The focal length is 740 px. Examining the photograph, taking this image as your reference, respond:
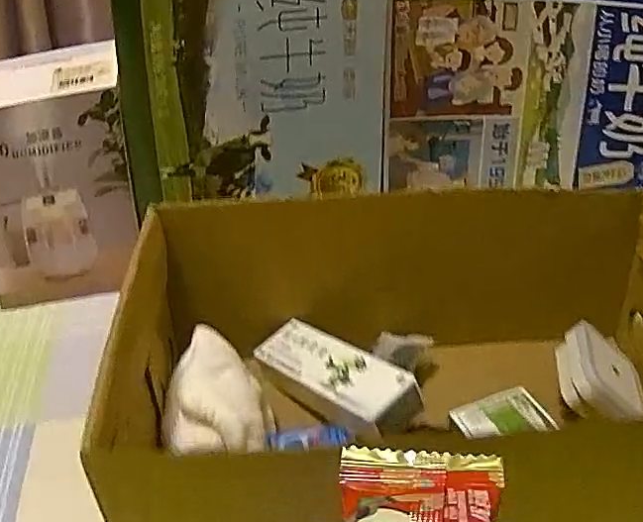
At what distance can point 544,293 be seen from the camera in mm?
506

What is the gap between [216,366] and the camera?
42.3cm

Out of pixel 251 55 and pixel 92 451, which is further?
pixel 251 55

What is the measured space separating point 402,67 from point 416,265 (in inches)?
7.86

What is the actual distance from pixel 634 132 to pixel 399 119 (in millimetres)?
226

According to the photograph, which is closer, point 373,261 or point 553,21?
point 373,261

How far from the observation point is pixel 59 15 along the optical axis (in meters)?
1.343

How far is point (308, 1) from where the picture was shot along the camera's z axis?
1.690 ft

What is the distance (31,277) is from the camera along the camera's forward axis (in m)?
0.584

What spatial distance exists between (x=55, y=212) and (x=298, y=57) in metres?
0.221

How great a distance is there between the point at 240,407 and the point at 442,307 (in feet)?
0.572

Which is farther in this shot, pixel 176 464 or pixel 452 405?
pixel 452 405

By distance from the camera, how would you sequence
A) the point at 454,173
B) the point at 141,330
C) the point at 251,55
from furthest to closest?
the point at 454,173 → the point at 251,55 → the point at 141,330

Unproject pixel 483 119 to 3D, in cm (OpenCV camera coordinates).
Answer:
(13.9, -12.7, 63.1)

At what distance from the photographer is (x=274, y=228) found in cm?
47.0

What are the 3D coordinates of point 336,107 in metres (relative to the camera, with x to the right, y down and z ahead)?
(0.010, -0.120, 0.568)

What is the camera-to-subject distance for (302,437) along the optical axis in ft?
1.365

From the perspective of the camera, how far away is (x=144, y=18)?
0.495 metres

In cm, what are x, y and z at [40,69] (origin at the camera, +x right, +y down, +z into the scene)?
(-22.4, -15.5, 54.4)

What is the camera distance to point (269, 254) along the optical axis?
0.481 meters

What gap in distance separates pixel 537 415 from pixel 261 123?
0.980 ft

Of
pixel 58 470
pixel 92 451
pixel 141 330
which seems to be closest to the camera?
pixel 92 451

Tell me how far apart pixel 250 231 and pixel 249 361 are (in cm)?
10.7
